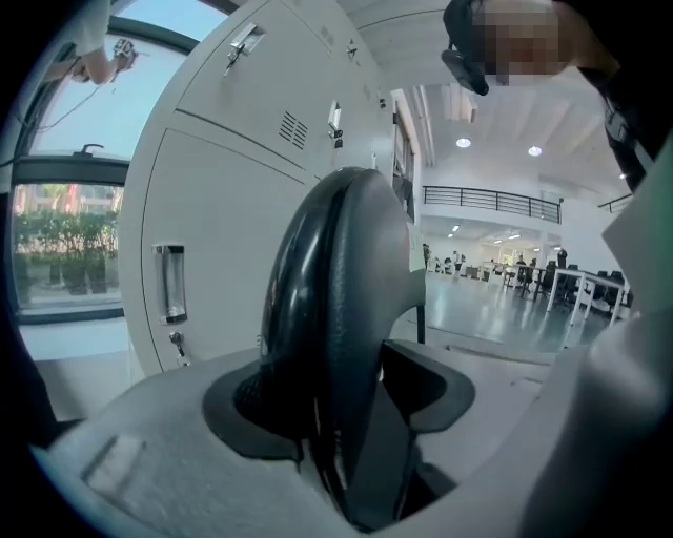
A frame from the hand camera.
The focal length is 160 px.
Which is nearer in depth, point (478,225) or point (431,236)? Point (478,225)
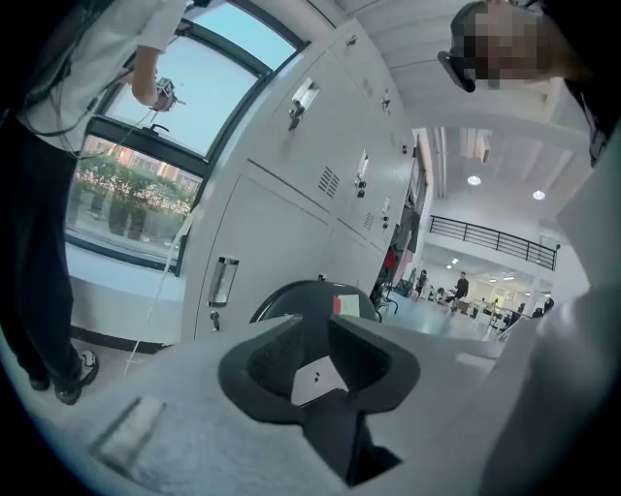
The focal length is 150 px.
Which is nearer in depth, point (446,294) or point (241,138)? Point (241,138)
